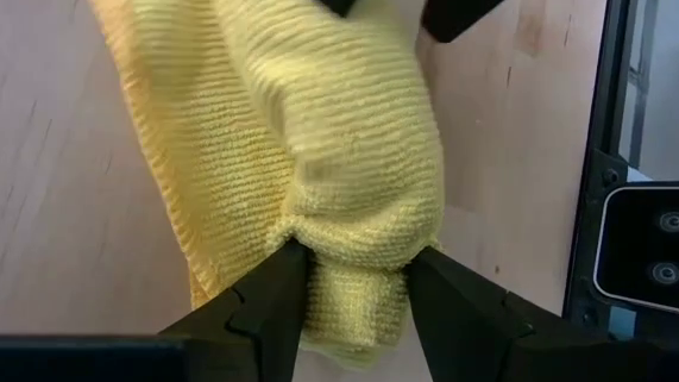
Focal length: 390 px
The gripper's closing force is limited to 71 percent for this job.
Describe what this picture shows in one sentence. Black gripper fingers pinch a ribbed yellow cloth above a pale wooden surface, with a black-framed device with round lenses at the right edge.
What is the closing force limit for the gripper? 71 percent
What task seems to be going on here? A gripper seems to be picking up or folding a piece of fabric.
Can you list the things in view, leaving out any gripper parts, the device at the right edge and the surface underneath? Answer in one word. Cloth
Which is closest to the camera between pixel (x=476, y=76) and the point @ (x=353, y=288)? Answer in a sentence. Of pixel (x=476, y=76) and the point @ (x=353, y=288), the lower depth value goes to the point @ (x=353, y=288).
